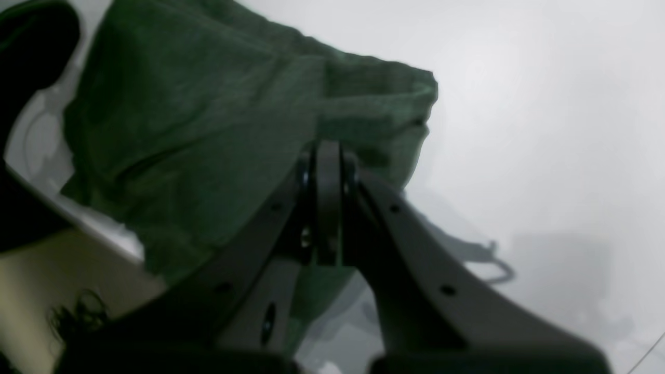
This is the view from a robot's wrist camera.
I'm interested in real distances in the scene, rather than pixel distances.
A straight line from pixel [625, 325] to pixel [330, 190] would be 19 centimetres long.
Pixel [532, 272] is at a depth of 16 centimetres.
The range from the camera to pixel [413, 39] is 15 centimetres.
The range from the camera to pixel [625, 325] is 16 centimetres.
